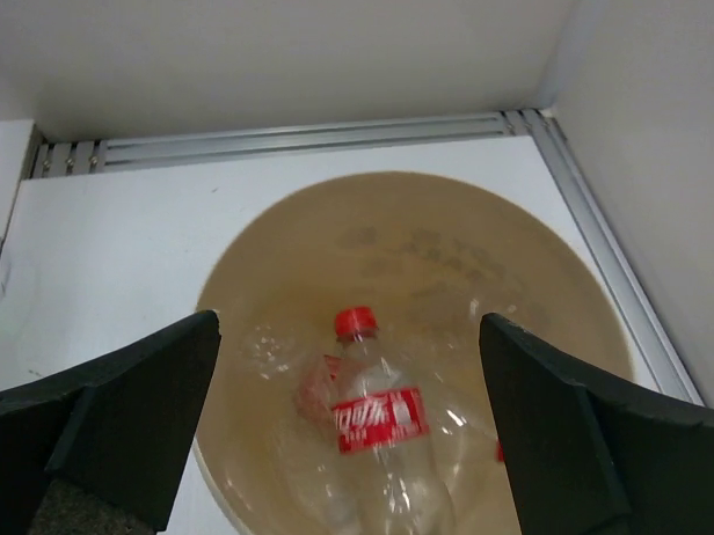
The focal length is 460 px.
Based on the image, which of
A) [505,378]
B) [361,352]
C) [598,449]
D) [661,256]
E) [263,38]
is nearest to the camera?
[598,449]

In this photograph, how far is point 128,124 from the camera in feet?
2.081

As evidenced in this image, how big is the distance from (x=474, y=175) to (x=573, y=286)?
1.244 feet

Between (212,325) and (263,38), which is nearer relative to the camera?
(212,325)

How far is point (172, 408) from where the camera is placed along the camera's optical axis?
0.116 meters

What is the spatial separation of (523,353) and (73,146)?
0.702 m

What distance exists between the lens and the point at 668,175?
0.505m

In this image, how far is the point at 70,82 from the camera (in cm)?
57.0

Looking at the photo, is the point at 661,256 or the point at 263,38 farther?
the point at 263,38

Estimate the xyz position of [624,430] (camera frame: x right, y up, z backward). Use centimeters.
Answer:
(3.9, -2.4, -6.5)

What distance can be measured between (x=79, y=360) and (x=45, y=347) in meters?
0.040

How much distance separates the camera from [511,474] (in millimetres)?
116

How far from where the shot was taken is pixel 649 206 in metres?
0.537

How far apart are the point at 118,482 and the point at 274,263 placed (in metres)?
0.214

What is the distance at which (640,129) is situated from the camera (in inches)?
21.16

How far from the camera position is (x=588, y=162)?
0.640 meters

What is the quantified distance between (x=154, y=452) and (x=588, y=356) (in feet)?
0.796

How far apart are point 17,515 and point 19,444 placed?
0.47 inches

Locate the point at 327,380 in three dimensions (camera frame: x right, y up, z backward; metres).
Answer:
(-0.020, -0.078, -0.316)

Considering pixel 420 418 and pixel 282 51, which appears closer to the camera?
pixel 420 418

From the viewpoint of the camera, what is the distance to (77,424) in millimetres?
79

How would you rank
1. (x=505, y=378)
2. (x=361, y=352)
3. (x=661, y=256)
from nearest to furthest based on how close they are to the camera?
1. (x=505, y=378)
2. (x=361, y=352)
3. (x=661, y=256)

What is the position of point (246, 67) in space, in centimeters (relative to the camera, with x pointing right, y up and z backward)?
(-14.5, 26.2, -59.3)
